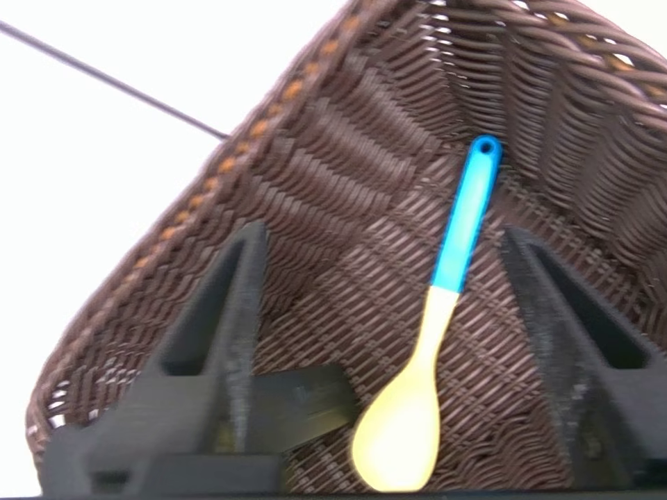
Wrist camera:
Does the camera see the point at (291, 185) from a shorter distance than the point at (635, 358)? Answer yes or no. No
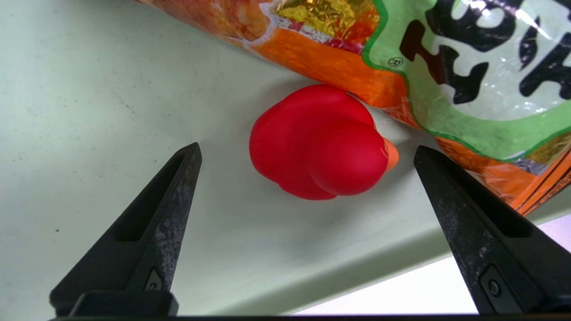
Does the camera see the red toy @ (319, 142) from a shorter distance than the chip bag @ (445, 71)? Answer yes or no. No
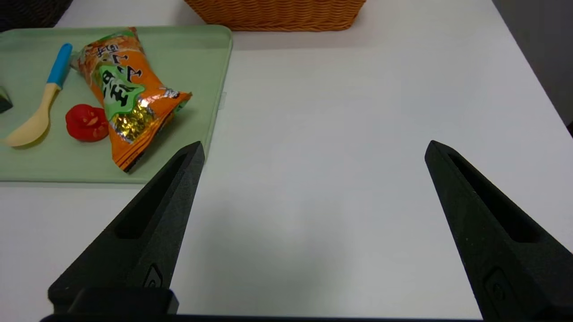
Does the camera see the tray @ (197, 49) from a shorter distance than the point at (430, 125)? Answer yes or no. No
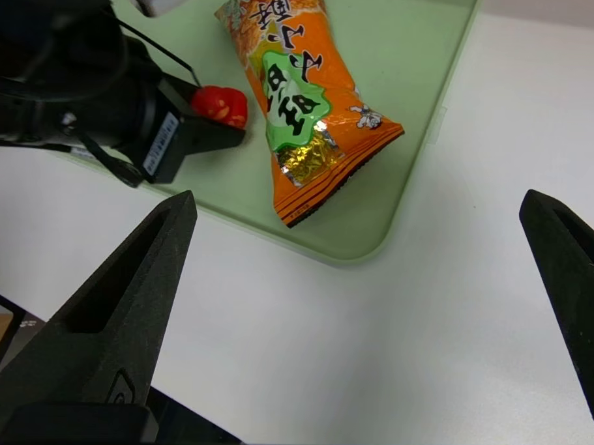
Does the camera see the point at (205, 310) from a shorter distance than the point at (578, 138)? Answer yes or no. No
